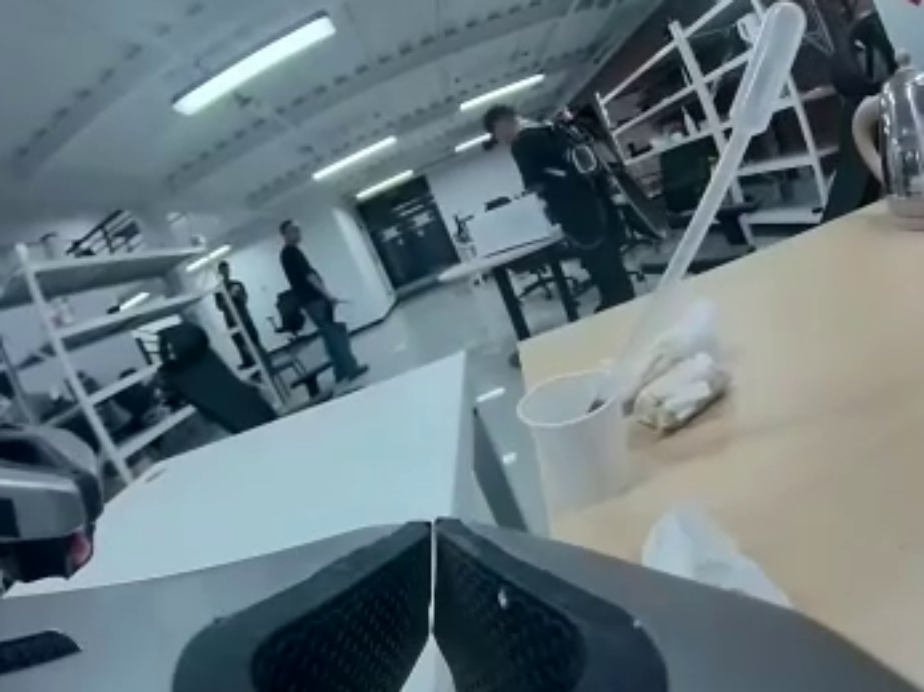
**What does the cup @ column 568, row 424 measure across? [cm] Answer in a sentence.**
The cup @ column 568, row 424 is approximately 5.9 centimetres in width.

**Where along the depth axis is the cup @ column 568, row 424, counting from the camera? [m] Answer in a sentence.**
The estimated depth of the cup @ column 568, row 424 from the camera is 0.231 metres.

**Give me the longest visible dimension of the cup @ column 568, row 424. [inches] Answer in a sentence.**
Taking its longest dimension, the cup @ column 568, row 424 measures about 3.6 inches.

